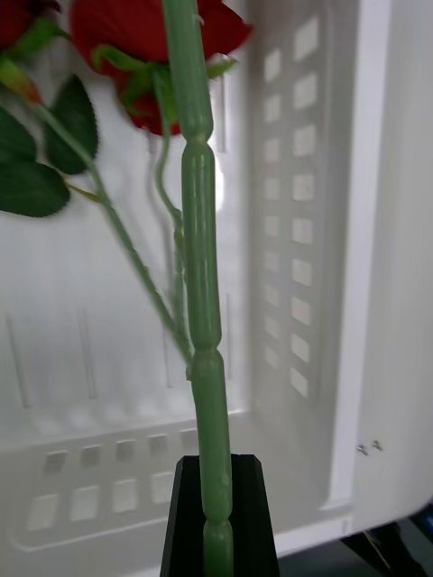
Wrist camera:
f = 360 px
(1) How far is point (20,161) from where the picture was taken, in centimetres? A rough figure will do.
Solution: Approx. 20 centimetres
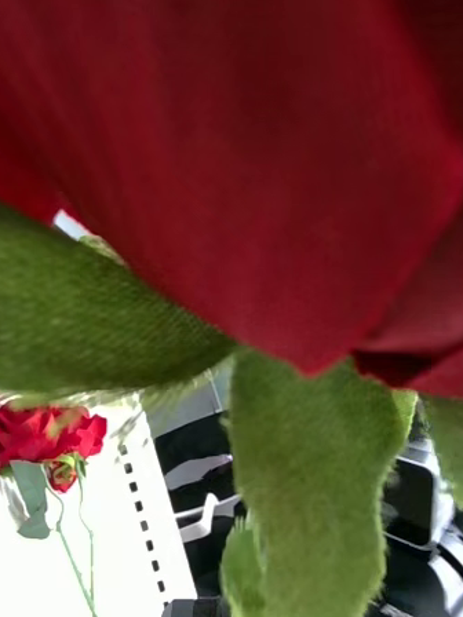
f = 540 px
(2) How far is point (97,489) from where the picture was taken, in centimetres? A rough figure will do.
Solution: Approx. 70 centimetres
